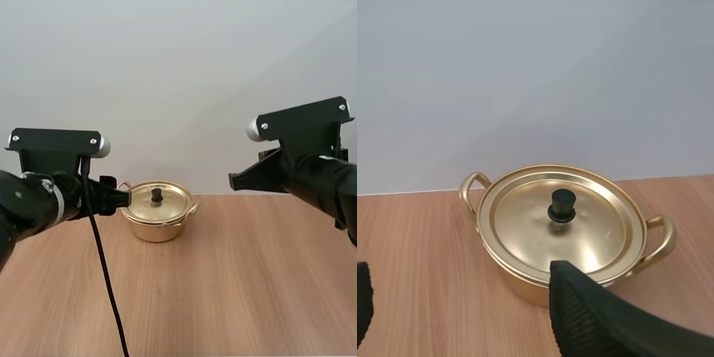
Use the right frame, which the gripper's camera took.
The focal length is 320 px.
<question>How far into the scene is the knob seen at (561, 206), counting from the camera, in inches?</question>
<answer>~12.1 in</answer>
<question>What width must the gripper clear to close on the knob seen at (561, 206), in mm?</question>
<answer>~23 mm</answer>
